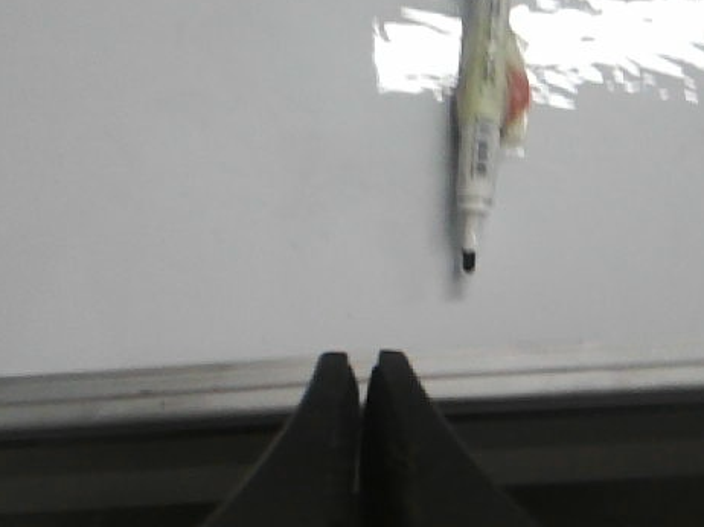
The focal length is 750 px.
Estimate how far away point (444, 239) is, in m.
0.30
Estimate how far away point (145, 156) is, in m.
0.30
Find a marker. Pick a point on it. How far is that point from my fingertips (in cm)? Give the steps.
Where the fingertips would meet: pixel (358, 405), depth ≈ 11.6 cm
Marker: pixel (483, 84), depth ≈ 28.8 cm
Forward = object depth - fingertip depth = 28.8 - 11.6 = 17.2 cm
Right of the fingertips ≈ 4.7 cm
Down from the fingertips ≈ -7.4 cm
Total distance = sqrt(forward^2 + right^2 + down^2) = sqrt(17.2^2 + 4.7^2 + (-7.4)^2) = 19.3 cm
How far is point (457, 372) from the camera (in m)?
0.28
